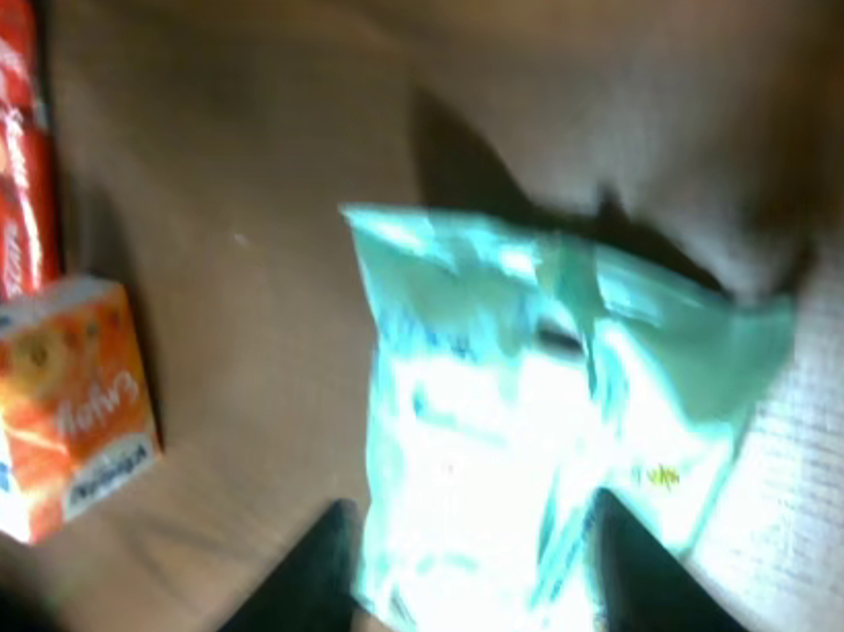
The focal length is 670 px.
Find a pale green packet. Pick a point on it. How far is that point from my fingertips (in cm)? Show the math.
Where the fingertips would meet: at (457, 551), depth ~ 9.5 cm
Pale green packet: at (573, 371), depth ~ 11.4 cm
Forward = object depth - fingertip depth = 11.4 - 9.5 = 1.9 cm
Right of the fingertips ~ 2.0 cm
Down from the fingertips ~ -2.4 cm
Total distance = sqrt(forward**2 + right**2 + down**2) = sqrt(1.9**2 + 2.0**2 + (-2.4)**2) = 3.7 cm
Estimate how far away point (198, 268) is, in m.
0.193
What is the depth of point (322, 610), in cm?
7.1
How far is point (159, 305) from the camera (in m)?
0.211
